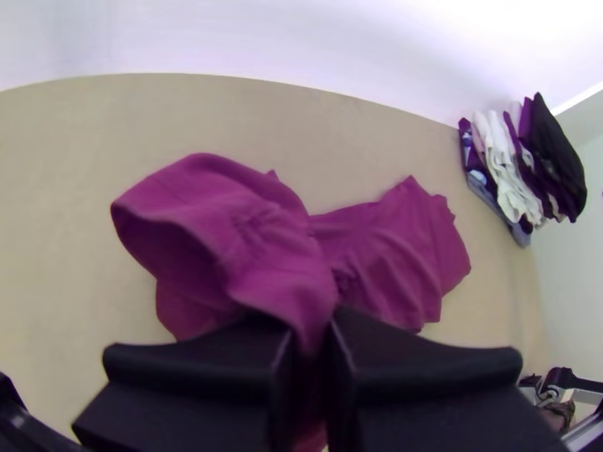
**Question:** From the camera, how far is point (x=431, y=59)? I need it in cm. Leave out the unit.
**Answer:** 44.8

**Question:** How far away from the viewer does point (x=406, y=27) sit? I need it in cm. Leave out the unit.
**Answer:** 36.9

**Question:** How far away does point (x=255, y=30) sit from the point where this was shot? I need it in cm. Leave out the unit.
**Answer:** 33.7

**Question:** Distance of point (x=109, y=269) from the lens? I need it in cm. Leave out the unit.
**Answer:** 22.9

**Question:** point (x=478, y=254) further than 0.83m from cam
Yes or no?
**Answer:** No

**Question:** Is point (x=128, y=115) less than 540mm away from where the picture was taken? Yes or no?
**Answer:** Yes

